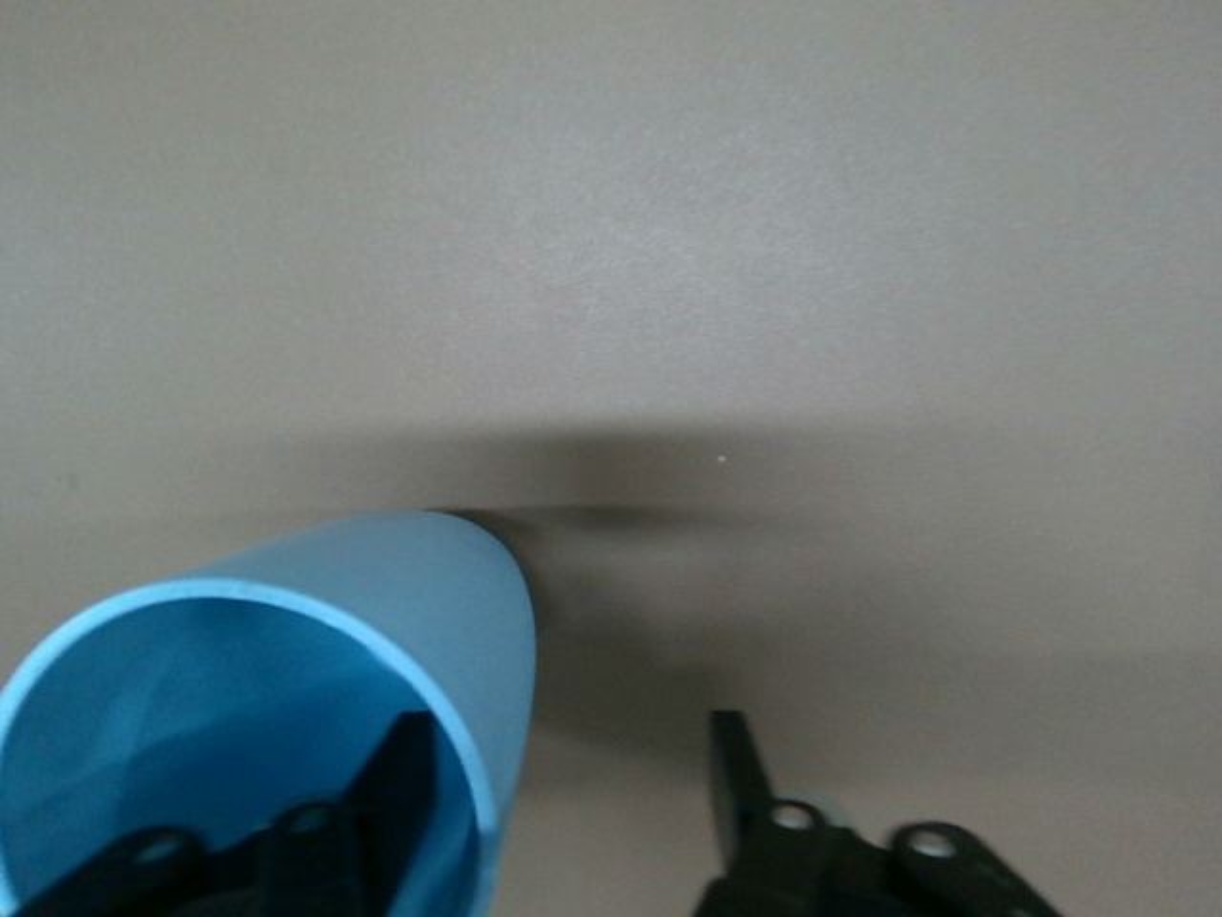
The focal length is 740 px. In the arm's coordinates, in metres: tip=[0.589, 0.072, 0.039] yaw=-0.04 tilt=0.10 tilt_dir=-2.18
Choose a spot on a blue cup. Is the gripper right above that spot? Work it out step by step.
Blue cup: pixel (218, 696)
Where the gripper would land: (589, 658)
Gap right in the image ≈ -0.078 m
Gap up in the image ≈ 0.013 m (measured in the arm's xy plane; from this camera angle, the point appears below the landing spot)
Image right, in the arm's axes = (cos(yaw), sin(yaw)) = (cos(-0.04), sin(-0.04)) = (0.999, -0.040)
Image up, in the arm's axes = (-sin(yaw), cos(yaw)) = (0.040, 0.999)
Move = gap right · image right + gap up · image up = -0.078 · (0.999, -0.040) + 0.013 · (0.040, 0.999) = (-0.077, 0.016) m
Target = tip + move = (0.589, 0.072) + (-0.077, 0.016) = (0.512, 0.088) m
Length of the move = √((-0.077)² + 0.016²) = 0.079 m
Lined up (within 0.02 m)? 0.079 ≥ 0.02, so no
